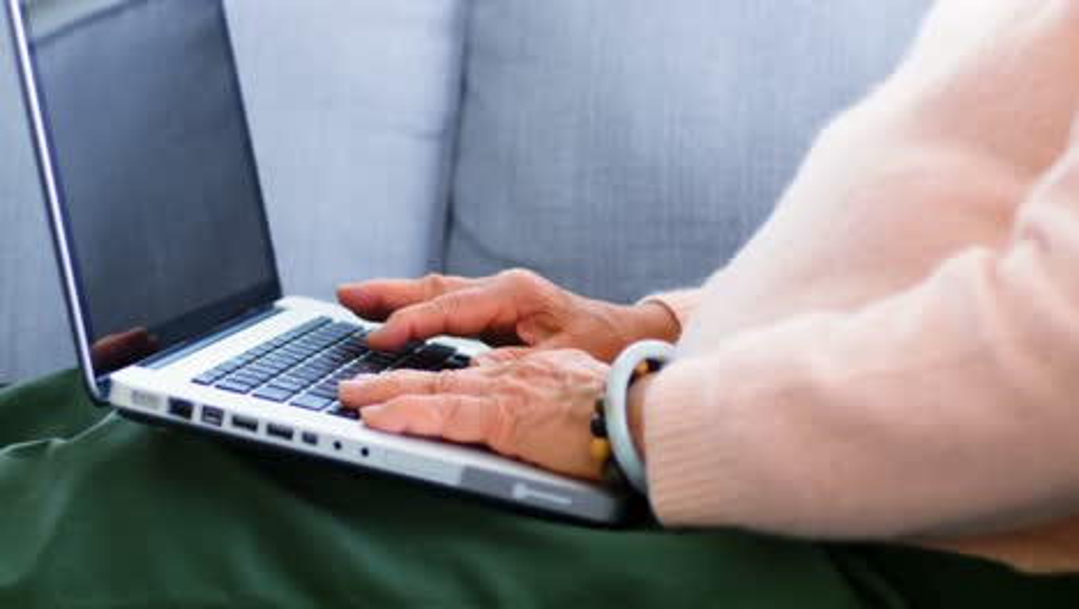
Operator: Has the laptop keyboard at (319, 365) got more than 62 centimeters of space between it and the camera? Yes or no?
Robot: yes
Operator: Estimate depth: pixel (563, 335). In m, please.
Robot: approximately 1.064 meters
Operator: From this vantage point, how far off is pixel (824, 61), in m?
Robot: approximately 1.245 meters
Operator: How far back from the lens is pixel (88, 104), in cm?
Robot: approximately 96.7 centimeters
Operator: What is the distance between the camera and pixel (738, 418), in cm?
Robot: approximately 80.0 centimeters
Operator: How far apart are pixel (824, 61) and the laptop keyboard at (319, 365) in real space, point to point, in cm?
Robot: approximately 42.4 centimeters
